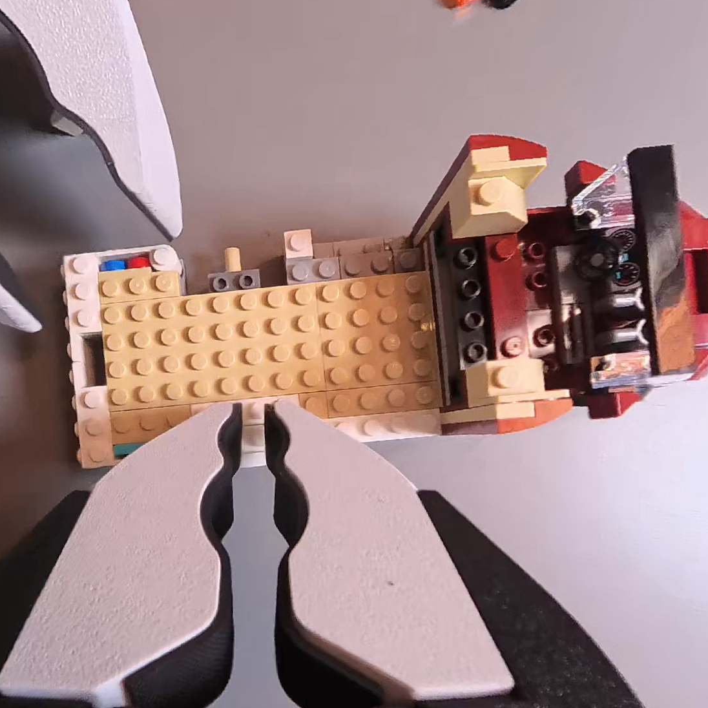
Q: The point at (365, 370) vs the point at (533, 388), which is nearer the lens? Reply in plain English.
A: Between the point at (365, 370) and the point at (533, 388), the one that comes first in depth is the point at (533, 388).
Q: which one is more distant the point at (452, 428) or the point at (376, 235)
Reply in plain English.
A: For the point at (452, 428) versus the point at (376, 235), the deeper object is the point at (376, 235).
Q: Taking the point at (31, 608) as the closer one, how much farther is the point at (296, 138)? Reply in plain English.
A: The additional distance from the camera to the point at (296, 138), beyond the point at (31, 608), is 5.0 inches.
